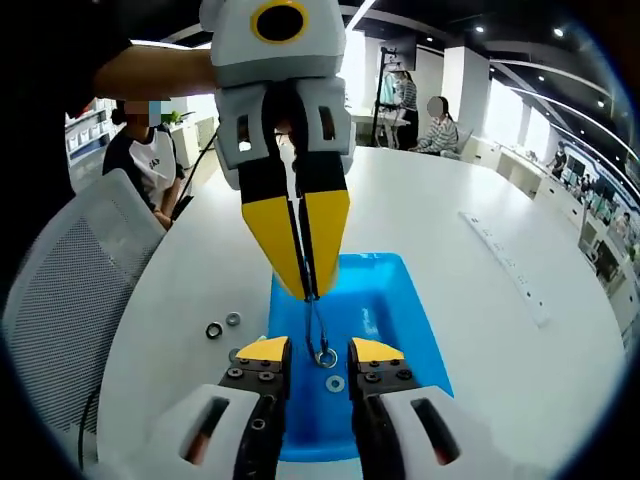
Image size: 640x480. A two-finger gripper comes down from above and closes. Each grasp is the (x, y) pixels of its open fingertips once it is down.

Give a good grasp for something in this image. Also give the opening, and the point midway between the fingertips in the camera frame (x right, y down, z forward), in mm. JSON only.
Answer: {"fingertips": [[295, 351], [328, 337]], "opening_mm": 30, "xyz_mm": [-8, 80, 156]}

